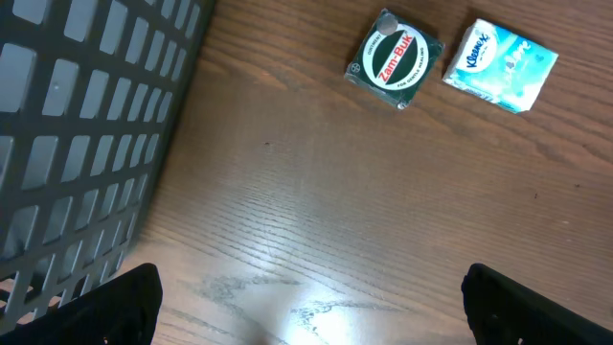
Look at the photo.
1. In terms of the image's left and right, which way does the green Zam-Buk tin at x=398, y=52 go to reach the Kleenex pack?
right
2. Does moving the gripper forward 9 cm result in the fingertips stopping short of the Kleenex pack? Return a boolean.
True
